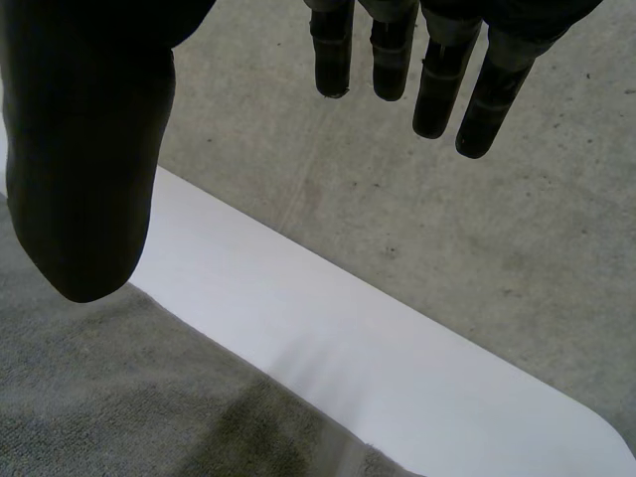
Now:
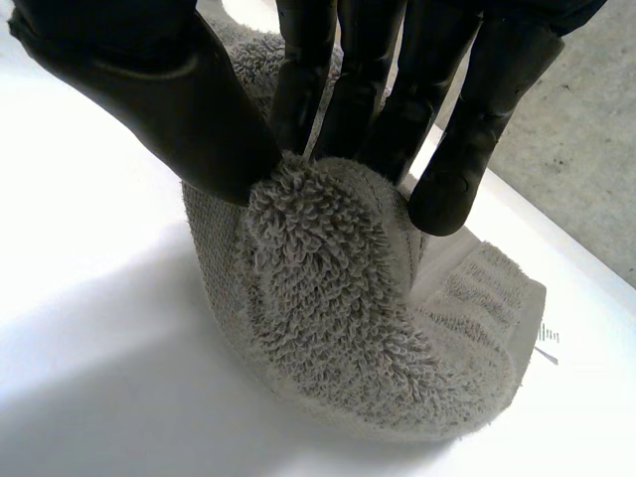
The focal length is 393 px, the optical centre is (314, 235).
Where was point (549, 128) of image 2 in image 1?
[374, 222]
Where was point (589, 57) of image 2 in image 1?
[386, 159]
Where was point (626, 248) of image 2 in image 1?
[463, 313]
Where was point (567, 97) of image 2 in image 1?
[381, 194]
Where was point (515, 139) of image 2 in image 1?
[350, 235]
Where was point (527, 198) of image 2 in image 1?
[375, 285]
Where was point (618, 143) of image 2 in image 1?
[430, 227]
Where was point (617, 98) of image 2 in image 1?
[417, 191]
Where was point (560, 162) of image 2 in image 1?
[392, 249]
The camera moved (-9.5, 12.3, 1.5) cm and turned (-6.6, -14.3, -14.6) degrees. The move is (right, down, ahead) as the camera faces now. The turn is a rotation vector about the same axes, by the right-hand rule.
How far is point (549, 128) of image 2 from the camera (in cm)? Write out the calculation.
In image 1: (374, 222)
Lens distortion: small
Without the rotation = (374, 222) rotated by (6.6, 14.3, 14.6) degrees = (488, 204)
Disparity in y = 204 - 128 = 76 px
Pixels from centre = 204 - 235 = -31 px
Depth = (focal length × move down - pixels from centre × move ahead) / disparity = (393 × 12.3 - (-31) × 1.5) / 76 = (4833.9 - (-46.5)) / 76 = 4880.4 / 76 = 64.2 cm
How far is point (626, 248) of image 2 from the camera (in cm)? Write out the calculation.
In image 1: (463, 313)
Lens distortion: small
Without the rotation = (463, 313) rotated by (6.6, 14.3, 14.6) degrees = (560, 326)
Disparity in y = 326 - 248 = 78 px
Pixels from centre = 326 - 235 = 91 px
Depth = (focal length × move down - pixels from centre × move ahead) / disparity = (393 × 12.3 - 91 × 1.5) / 78 = (4833.9 - 136.5) / 78 = 4697.4 / 78 = 60.2 cm
